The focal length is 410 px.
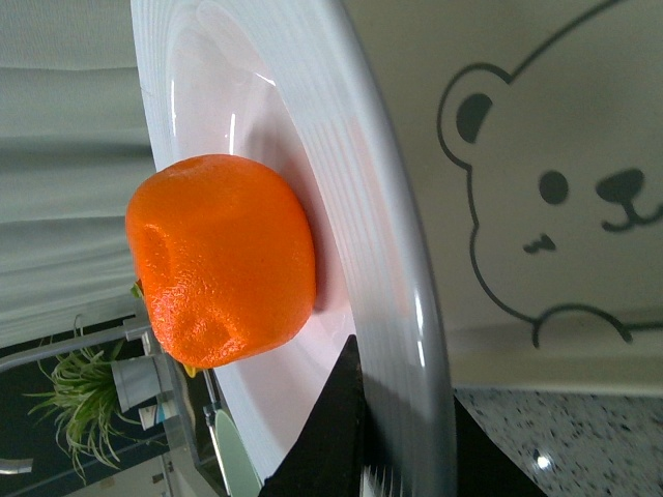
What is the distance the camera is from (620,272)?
0.111 m

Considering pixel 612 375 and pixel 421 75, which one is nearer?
pixel 612 375

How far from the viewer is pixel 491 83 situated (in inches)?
5.21

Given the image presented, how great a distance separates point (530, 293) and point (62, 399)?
165.7 cm

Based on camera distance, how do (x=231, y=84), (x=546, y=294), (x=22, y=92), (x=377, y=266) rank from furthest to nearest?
(x=22, y=92), (x=231, y=84), (x=546, y=294), (x=377, y=266)

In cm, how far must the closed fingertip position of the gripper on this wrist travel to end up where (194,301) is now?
5.3

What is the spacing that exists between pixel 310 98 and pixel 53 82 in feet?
1.043

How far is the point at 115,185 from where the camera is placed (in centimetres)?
51.0

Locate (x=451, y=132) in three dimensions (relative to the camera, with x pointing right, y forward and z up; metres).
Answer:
(0.044, 0.151, 0.045)

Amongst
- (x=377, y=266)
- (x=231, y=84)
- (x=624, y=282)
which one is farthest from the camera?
(x=231, y=84)

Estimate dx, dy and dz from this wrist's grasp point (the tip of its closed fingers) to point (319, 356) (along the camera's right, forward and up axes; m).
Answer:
(-0.013, 0.068, -0.020)

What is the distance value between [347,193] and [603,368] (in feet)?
0.339

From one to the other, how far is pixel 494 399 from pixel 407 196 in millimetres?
139

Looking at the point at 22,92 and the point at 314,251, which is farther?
the point at 22,92

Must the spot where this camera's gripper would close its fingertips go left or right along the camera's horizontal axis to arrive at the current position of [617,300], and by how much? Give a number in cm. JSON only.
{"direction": "right", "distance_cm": 7.1}

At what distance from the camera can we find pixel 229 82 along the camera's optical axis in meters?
0.153

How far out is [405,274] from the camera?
5.6cm

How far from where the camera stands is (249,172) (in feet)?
0.443

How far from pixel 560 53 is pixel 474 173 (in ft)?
0.146

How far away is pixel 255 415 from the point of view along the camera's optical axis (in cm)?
18.5

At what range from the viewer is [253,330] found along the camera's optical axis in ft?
0.409

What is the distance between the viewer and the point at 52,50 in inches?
9.96

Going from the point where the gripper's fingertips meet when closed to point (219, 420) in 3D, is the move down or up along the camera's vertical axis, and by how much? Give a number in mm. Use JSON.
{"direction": "down", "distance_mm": 134}

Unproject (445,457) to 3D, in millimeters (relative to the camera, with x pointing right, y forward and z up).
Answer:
(17, 61, -30)

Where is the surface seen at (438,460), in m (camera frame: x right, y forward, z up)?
(0.016, 0.061, -0.031)

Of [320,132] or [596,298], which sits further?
[596,298]

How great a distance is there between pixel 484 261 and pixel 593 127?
0.057 meters
